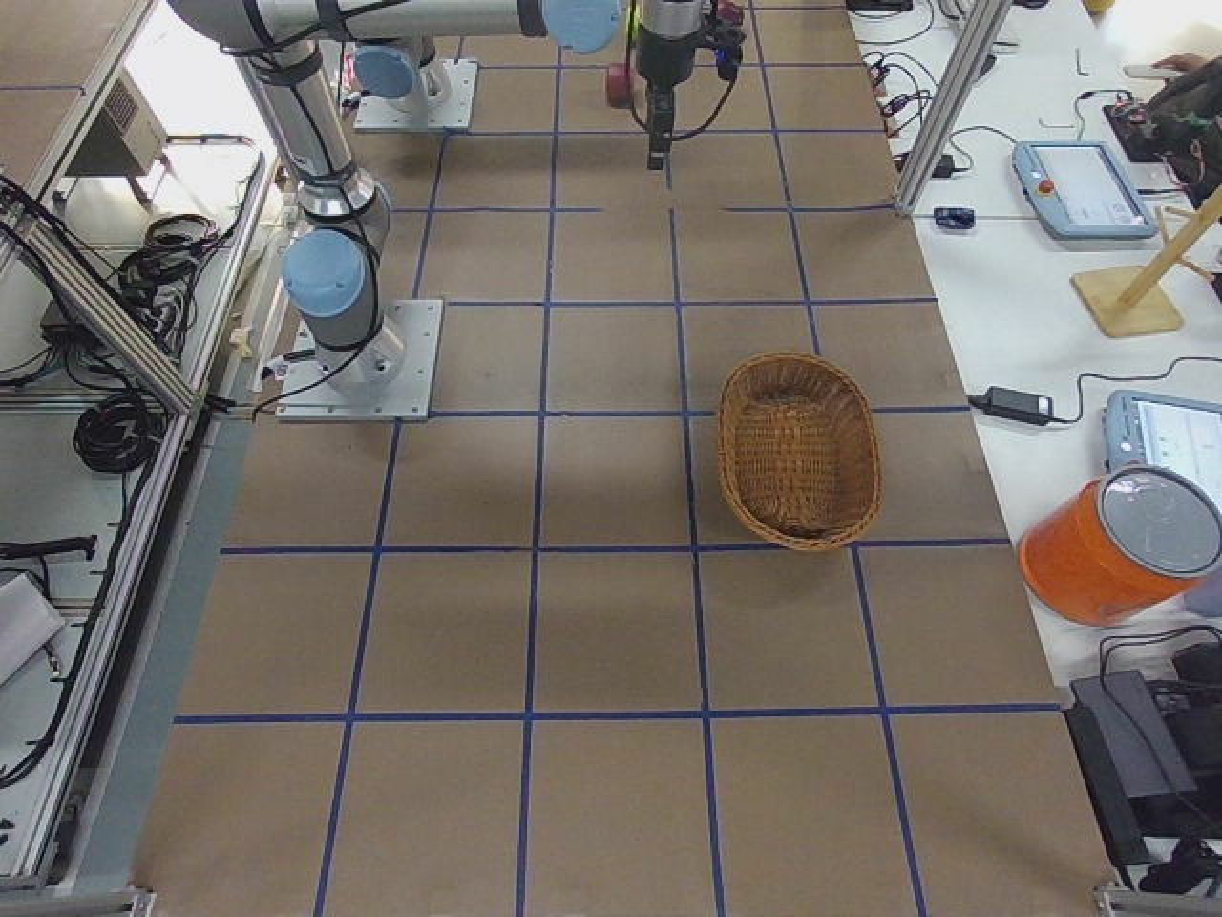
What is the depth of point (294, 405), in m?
1.175
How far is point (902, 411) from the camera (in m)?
1.180
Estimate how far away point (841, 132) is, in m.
1.544
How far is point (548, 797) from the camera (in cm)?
89.8
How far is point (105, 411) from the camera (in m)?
1.940
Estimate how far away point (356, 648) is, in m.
0.993
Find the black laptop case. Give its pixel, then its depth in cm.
(1150, 751), 90.1 cm
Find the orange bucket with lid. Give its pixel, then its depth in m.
(1125, 543), 0.919 m
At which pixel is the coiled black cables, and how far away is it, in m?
(119, 434), 1.990 m
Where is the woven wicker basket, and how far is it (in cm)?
(799, 432), 114.1 cm
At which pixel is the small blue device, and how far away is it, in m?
(949, 216), 1.493 m
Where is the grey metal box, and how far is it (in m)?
(128, 138), 2.201 m
